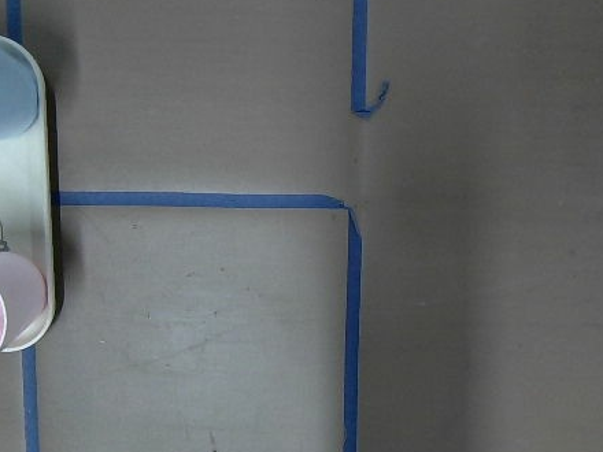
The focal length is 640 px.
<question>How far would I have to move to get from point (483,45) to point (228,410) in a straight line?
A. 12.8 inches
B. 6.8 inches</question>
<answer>A.</answer>
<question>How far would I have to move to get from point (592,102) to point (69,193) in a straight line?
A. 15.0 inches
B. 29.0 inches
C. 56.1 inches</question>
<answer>A.</answer>
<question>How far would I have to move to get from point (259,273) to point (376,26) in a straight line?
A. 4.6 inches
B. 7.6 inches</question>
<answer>B.</answer>
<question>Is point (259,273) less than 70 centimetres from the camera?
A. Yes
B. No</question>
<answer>A.</answer>
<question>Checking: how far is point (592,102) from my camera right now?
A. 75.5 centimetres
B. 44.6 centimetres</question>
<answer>B.</answer>
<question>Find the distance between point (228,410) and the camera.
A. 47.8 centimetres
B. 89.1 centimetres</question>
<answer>A.</answer>
